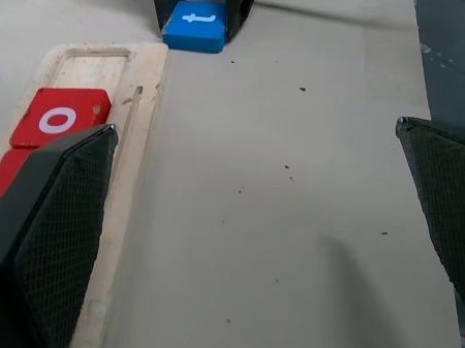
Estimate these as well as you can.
Can you estimate how wide the blue block seen at (195, 27) actually is?
[A] 2.9 cm [B] 6.0 cm
[A]
please estimate depth for the blue block seen at (195, 27)
[A] 20.2 cm [B] 52.8 cm [C] 32.6 cm [D] 12.5 cm
[A]
Let me check the distance from the blue block seen at (195, 27) to the red block seen at (60, 112).
[A] 7.7 cm [B] 3.9 cm
[A]
